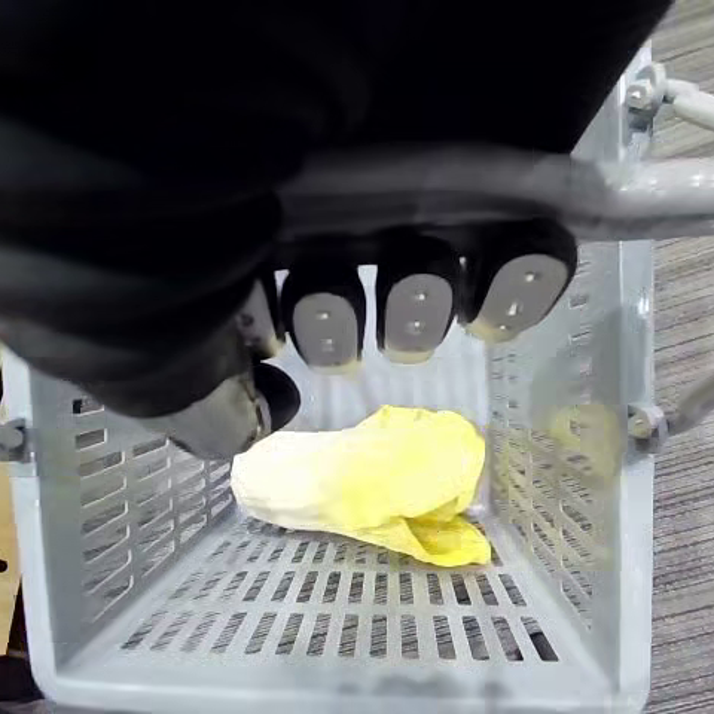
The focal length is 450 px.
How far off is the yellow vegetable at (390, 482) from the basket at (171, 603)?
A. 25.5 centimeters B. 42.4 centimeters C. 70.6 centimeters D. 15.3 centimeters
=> D. 15.3 centimeters
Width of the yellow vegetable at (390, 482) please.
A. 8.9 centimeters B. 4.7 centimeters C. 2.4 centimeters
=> A. 8.9 centimeters
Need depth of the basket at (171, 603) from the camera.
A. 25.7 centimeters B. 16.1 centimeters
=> A. 25.7 centimeters
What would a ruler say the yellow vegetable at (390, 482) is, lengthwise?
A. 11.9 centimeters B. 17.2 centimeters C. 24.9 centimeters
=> B. 17.2 centimeters
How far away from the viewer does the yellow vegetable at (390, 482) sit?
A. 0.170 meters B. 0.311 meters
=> B. 0.311 meters
